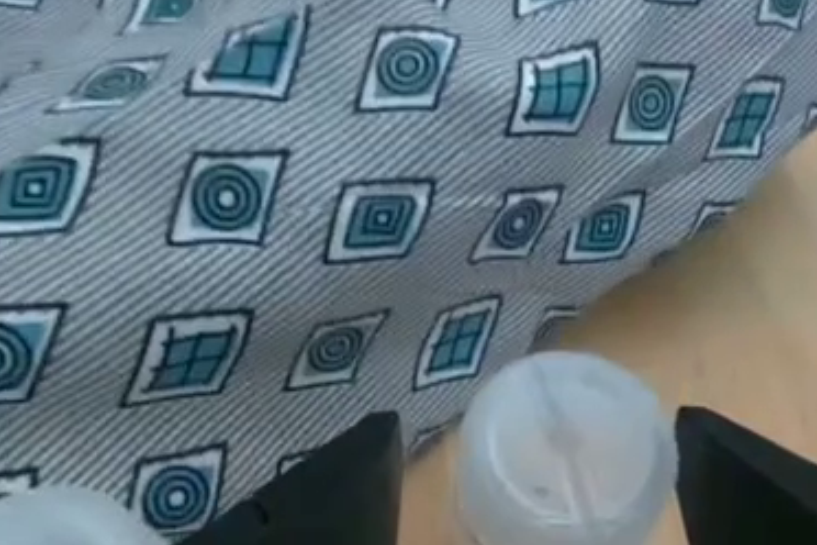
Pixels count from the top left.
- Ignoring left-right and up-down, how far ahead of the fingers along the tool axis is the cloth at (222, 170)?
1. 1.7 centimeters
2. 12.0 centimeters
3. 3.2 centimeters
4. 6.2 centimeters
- 3. 3.2 centimeters
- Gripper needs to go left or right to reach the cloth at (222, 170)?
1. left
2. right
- 1. left
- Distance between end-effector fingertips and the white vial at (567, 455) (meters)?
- 0.006 meters
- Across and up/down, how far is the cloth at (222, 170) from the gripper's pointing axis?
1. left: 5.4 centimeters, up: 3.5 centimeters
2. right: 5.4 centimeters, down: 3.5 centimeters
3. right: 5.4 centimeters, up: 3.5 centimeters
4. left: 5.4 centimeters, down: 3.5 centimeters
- 1. left: 5.4 centimeters, up: 3.5 centimeters
